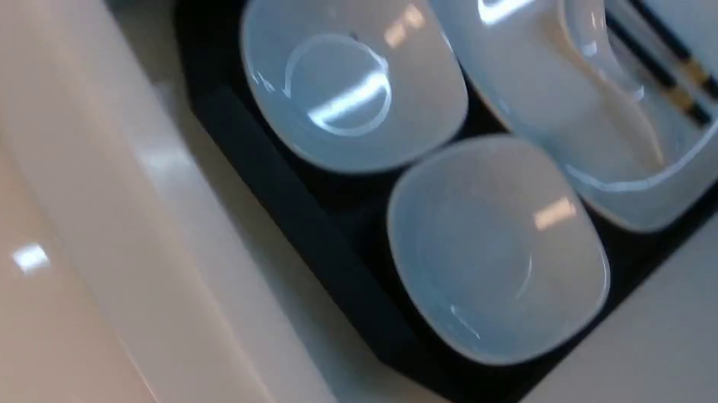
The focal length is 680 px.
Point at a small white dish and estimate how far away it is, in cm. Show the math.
Location: (497, 251)
Endpoints: (441, 151), (550, 350)
Span in the image = √((550 − 441)² + (350 − 151)²) = 227 px
Actual span ≈ 12.1 cm
Depth = focal length × actual span ÷ span in the image = 680 × 12.1 ÷ 227 = 36.2 cm
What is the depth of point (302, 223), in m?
0.340
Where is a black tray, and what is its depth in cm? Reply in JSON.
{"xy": [326, 207], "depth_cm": 36.5}
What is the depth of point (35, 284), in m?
0.320
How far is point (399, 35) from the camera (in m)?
0.395
